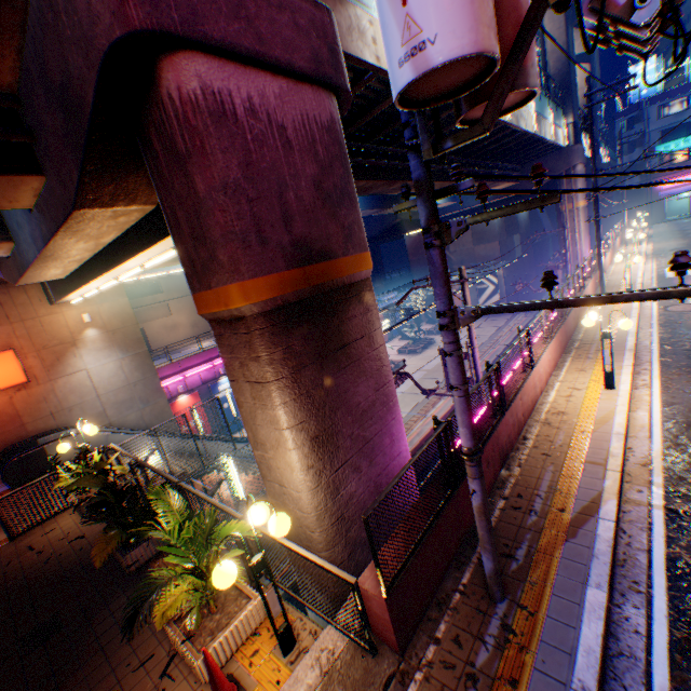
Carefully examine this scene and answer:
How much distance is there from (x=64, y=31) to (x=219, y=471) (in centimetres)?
1328

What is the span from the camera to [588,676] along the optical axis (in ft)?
12.7

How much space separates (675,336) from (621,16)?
1417 centimetres

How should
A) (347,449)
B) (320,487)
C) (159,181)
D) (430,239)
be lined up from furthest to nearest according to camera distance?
(347,449) → (320,487) → (159,181) → (430,239)

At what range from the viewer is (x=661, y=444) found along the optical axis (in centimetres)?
731

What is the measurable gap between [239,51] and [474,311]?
15.2 feet

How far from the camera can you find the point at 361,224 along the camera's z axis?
6668mm

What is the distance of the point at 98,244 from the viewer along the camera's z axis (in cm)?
910

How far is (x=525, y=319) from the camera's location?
3962cm

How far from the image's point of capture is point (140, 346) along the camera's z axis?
19312 millimetres

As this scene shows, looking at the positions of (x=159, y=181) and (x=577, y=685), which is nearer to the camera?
(x=577, y=685)

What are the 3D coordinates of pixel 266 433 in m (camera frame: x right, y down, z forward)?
(-1.32, 1.46, 5.73)

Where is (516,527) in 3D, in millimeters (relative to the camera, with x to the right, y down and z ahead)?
(2949, 3135, 5953)

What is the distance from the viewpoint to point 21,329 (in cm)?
1570

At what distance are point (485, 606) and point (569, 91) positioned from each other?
111 feet

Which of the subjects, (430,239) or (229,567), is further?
(229,567)

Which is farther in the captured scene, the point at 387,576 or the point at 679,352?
the point at 679,352

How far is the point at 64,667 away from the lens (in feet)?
17.3

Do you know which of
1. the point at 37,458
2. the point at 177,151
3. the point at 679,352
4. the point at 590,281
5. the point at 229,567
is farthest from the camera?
the point at 590,281

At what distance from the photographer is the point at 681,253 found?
8.49 ft

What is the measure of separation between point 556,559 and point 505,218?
1815 inches

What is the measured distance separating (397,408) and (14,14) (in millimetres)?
8586

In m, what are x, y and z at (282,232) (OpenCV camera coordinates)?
(-0.95, -1.70, 5.19)
